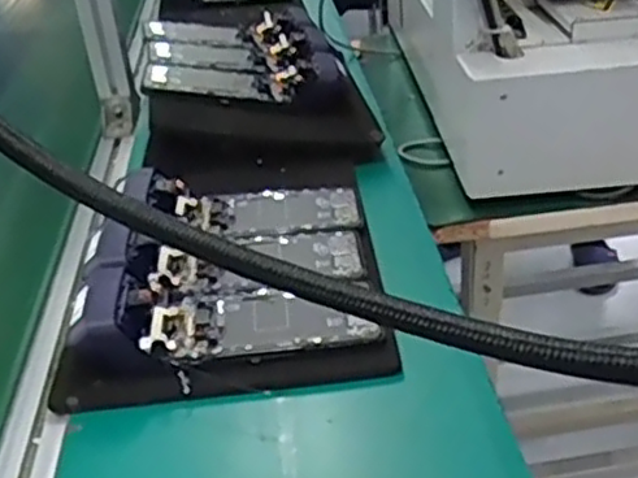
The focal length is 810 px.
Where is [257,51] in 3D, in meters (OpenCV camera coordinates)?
(-0.077, -0.237, 1.027)

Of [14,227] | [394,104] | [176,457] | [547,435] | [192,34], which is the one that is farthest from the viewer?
[14,227]

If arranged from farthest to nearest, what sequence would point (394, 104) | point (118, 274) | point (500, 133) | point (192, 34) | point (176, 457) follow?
1. point (394, 104)
2. point (192, 34)
3. point (500, 133)
4. point (118, 274)
5. point (176, 457)

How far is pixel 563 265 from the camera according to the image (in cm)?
151.4

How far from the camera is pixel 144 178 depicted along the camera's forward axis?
0.750 m

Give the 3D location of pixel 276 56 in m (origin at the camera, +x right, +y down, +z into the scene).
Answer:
(-0.053, -0.225, 0.999)

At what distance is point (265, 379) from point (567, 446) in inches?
39.14

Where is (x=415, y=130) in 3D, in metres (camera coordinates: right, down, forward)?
(0.125, -0.142, 1.050)

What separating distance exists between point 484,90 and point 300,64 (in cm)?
26.1

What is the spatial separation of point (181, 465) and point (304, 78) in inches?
19.28

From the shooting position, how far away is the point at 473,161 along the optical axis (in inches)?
31.92

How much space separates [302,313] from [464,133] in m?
0.322

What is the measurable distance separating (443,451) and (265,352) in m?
0.146

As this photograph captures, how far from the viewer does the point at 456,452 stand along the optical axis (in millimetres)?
546

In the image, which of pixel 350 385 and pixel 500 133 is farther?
pixel 500 133

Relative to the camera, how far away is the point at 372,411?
1.870ft

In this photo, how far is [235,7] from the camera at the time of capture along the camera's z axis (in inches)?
56.29

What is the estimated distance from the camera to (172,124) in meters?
0.844

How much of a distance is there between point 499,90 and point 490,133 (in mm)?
45

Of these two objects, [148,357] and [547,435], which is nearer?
[148,357]

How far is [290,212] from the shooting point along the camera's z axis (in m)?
0.764

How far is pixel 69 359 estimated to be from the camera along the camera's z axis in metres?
0.604

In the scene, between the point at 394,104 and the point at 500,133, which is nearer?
the point at 500,133
